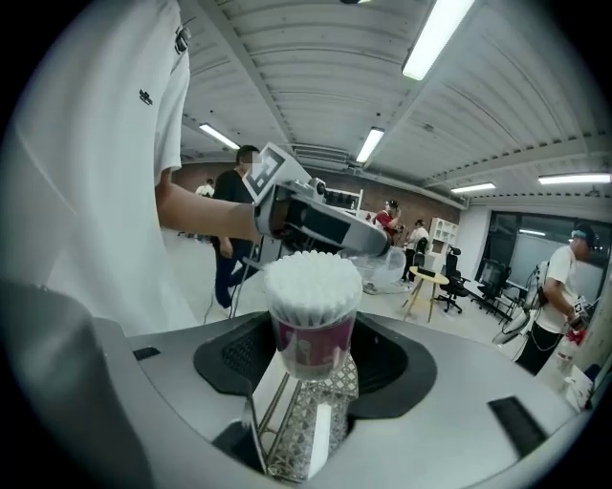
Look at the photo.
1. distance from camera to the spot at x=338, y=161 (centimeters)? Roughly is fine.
323 centimeters
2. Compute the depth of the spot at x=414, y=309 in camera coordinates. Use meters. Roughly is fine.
1.93 meters
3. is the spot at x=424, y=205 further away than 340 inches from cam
no
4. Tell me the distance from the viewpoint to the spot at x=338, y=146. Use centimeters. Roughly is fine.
297 centimeters
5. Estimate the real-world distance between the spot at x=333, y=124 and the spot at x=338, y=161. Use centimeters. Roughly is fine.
109 centimeters
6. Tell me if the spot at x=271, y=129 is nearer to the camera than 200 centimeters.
no
